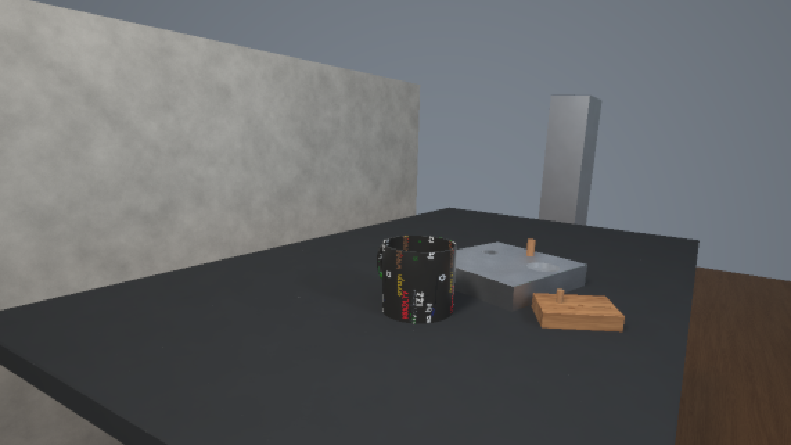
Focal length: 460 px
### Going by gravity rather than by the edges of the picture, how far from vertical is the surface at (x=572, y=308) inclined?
88 degrees.

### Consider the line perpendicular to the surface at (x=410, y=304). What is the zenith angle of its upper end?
90 degrees.

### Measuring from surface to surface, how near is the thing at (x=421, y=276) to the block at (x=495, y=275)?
0.05 meters.

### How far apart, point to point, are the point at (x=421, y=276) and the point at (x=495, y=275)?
0.14 meters.

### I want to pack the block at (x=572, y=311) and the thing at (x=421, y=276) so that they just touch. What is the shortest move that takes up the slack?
0.11 meters.

